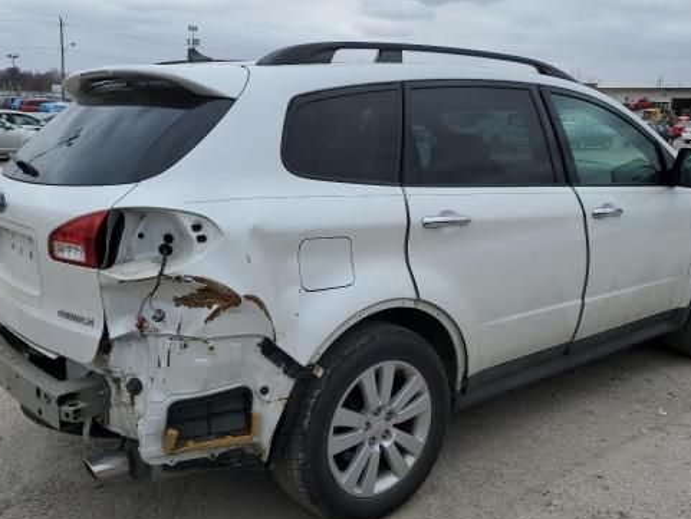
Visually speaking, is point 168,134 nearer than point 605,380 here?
Yes

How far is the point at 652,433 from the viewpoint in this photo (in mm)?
3899

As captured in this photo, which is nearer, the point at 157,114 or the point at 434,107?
the point at 157,114

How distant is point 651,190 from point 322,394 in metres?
2.51

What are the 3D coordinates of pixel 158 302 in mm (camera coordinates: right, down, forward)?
(-613, 142, 2492)

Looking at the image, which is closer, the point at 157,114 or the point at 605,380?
the point at 157,114

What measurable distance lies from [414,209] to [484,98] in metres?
0.84

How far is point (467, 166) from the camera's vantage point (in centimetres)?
335

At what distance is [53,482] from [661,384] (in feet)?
11.4

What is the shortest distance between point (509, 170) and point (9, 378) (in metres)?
2.32

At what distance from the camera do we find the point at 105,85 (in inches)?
124

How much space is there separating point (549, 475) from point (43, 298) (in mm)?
2330

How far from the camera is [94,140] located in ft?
9.52

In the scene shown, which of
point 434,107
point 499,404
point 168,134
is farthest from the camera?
point 499,404

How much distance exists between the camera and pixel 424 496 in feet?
10.8

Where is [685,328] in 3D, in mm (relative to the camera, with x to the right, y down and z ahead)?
(2208, 447, 4811)

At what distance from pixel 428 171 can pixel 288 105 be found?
697mm

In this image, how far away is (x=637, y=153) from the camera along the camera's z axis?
430 centimetres

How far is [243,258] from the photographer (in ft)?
8.32

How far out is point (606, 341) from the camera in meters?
4.16

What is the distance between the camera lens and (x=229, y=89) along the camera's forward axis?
277 cm

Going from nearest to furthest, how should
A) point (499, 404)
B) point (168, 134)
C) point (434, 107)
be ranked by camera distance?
1. point (168, 134)
2. point (434, 107)
3. point (499, 404)

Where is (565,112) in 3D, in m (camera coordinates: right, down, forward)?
(1.13, -0.76, 3.86)
